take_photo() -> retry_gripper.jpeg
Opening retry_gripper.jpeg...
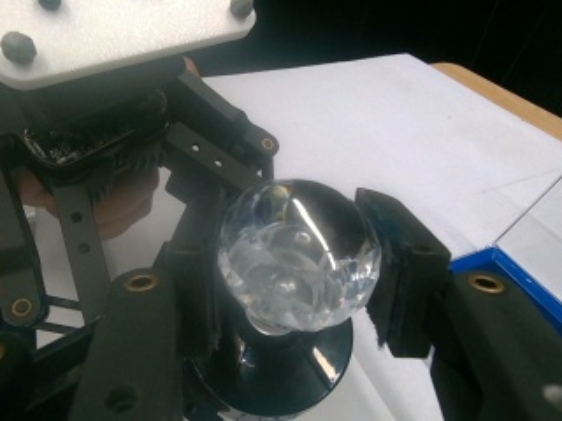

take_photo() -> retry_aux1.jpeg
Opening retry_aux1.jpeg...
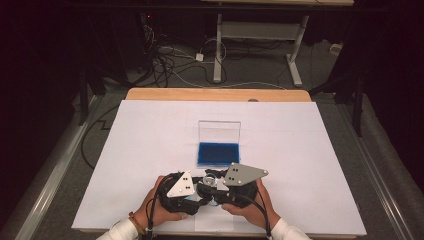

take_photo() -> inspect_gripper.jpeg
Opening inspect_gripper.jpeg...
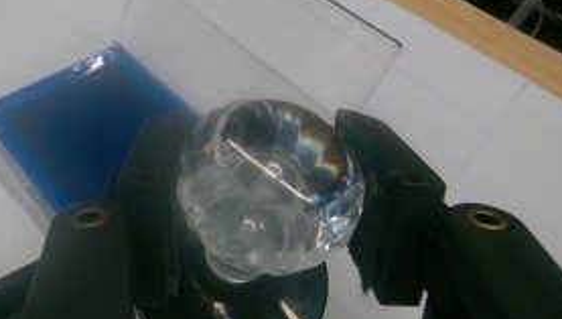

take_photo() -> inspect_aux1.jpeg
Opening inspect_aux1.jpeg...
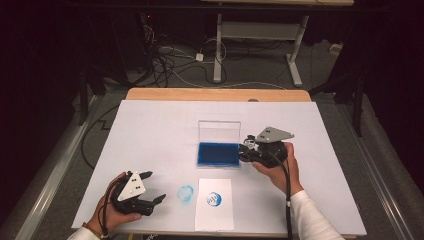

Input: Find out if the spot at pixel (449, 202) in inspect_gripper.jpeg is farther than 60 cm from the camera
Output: nope
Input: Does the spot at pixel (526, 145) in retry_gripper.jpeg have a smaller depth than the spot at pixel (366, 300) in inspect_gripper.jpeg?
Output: nope
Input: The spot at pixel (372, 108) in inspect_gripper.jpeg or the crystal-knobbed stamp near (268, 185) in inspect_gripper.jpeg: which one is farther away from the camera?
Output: the spot at pixel (372, 108) in inspect_gripper.jpeg
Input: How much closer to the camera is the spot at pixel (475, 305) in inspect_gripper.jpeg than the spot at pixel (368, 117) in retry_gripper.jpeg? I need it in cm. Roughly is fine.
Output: 35 cm
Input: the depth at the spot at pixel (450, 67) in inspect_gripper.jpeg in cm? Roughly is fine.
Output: 32 cm
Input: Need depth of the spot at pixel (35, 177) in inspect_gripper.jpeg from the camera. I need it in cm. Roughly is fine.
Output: 18 cm
